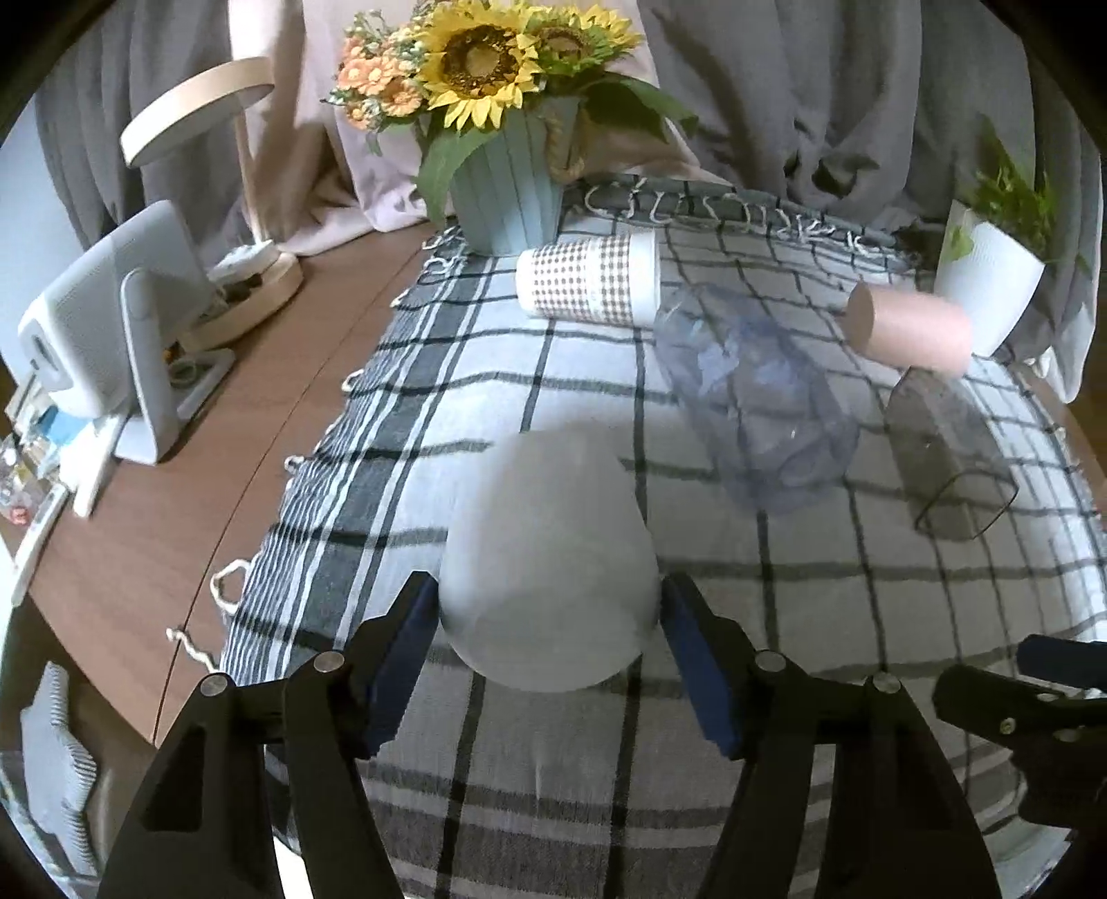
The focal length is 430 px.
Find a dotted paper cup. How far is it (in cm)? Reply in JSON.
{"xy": [589, 277], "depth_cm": 24.5}
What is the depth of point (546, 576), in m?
0.100
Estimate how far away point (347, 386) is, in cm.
26.4
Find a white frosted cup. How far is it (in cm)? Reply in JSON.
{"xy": [546, 568], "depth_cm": 10.1}
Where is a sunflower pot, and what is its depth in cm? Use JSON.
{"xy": [508, 187], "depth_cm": 30.9}
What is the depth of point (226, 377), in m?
0.298
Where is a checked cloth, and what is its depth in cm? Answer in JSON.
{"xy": [483, 796], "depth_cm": 11.8}
